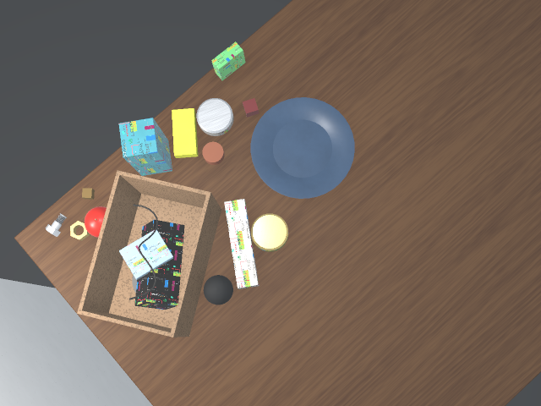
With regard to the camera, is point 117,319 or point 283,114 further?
point 283,114

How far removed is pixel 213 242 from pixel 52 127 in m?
1.30

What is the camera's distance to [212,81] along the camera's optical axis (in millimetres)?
1801

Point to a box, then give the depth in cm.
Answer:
[150, 251], 158.8 cm

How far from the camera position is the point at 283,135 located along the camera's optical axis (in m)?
1.77

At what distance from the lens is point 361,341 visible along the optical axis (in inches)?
66.38

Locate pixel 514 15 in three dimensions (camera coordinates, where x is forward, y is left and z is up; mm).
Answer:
(1801, -585, 449)

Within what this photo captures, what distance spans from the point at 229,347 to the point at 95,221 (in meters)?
0.41

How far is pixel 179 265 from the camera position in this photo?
1.63 meters

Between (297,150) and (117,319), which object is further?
(297,150)

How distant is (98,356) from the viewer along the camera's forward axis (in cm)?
220.1

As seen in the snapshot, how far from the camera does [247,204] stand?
68.81 inches

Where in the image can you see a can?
(270, 233)

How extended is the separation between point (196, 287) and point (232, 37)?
142.7cm

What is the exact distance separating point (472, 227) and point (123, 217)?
788 mm

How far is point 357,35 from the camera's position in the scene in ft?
5.93

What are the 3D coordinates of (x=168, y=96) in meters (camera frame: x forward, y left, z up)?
(2.788, 0.378, 0.397)

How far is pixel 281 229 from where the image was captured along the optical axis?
1699 millimetres

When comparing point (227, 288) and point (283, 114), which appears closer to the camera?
point (227, 288)
